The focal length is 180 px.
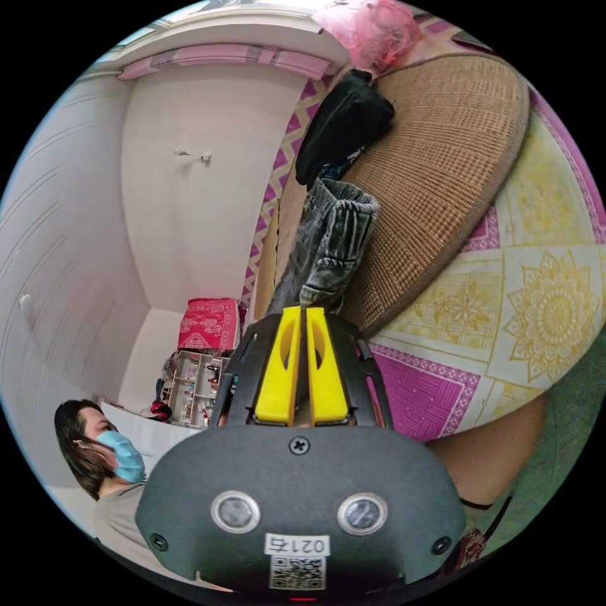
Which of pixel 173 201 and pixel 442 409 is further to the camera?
pixel 173 201

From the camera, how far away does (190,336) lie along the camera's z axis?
10.106 ft

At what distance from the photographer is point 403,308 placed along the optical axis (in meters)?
0.24

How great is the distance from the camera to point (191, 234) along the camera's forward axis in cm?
237.0

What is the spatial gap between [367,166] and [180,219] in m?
2.91

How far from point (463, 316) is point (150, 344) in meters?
4.82

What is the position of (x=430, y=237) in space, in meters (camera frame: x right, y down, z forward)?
(0.160, -0.092, 0.188)

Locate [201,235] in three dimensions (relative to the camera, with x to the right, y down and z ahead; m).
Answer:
(-1.650, -1.160, 2.426)

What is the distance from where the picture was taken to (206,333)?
3.19 meters

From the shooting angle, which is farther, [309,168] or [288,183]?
[288,183]

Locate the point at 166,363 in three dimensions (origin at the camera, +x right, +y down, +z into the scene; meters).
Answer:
(-2.825, 1.087, 2.904)

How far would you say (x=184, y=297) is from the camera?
3.46 metres

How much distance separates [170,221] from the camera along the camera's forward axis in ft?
6.92

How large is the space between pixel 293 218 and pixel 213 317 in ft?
10.06

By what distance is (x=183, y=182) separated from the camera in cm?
170.5

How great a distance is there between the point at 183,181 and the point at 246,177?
89.0 cm

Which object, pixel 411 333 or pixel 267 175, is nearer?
pixel 411 333

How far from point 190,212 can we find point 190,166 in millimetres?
693

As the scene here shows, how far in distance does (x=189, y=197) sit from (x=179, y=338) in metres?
2.54

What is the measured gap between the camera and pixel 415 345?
0.21 metres

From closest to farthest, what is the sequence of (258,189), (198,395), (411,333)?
(411,333) < (258,189) < (198,395)

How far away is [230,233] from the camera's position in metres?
2.48

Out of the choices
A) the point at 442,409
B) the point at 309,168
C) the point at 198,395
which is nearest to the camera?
the point at 442,409
